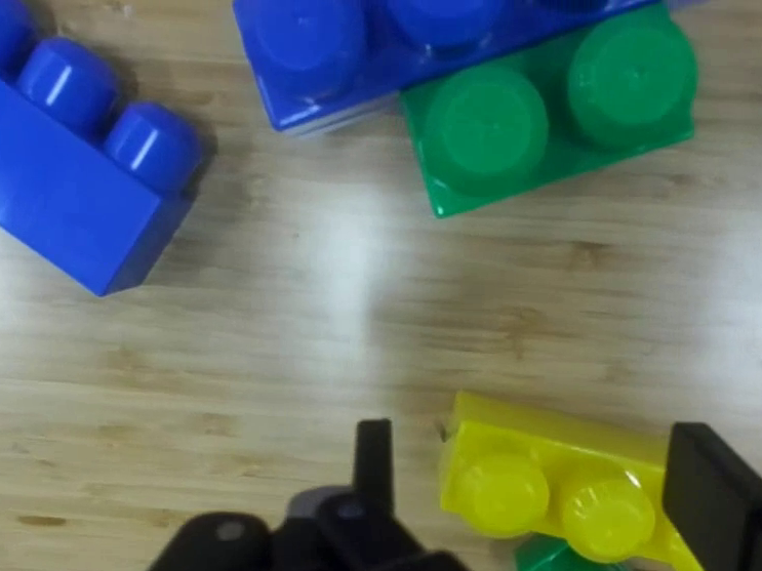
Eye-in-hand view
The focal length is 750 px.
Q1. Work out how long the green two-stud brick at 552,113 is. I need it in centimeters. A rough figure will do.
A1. Roughly 6 cm.

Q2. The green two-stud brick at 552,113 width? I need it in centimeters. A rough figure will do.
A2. Roughly 3 cm.

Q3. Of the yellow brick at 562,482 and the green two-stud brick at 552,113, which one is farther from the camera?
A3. The yellow brick.

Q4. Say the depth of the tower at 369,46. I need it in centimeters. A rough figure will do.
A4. Roughly 16 cm.

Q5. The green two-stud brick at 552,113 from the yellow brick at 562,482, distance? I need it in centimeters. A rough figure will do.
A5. Roughly 11 cm.

